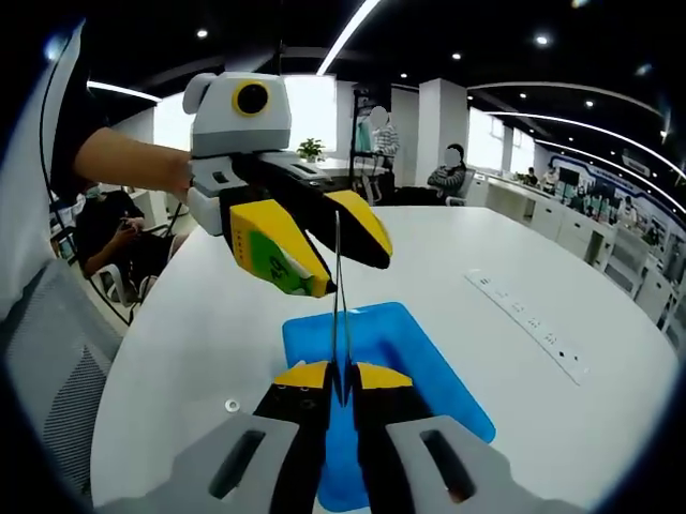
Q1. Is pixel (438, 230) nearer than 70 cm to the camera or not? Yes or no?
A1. yes

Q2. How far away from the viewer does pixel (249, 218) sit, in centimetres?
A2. 8.7 cm

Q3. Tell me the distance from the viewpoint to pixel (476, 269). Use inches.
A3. 15.4 in

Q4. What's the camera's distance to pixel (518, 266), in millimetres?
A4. 405 mm

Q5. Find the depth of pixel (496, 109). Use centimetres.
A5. 345.5 cm

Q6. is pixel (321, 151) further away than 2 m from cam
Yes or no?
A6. yes

